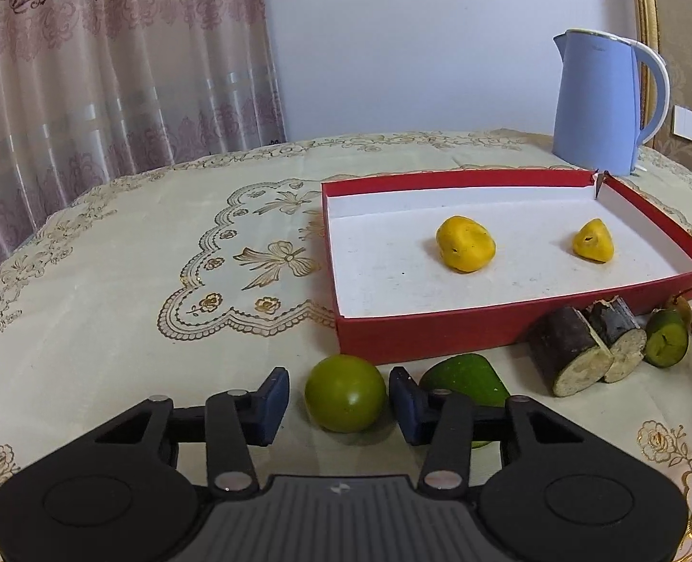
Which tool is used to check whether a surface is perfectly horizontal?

A spirit level

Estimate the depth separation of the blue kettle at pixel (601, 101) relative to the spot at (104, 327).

Approximately 0.164 m.

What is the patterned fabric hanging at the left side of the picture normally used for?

Covering a window

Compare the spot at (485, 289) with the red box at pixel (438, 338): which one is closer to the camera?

The red box at pixel (438, 338) is nearer.

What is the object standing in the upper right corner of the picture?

It is a light blue jug or kettle with a pale handle.

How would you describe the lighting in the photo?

Fairly bright and even indoor lighting

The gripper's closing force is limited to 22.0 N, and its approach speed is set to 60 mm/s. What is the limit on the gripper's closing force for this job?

22.0 N

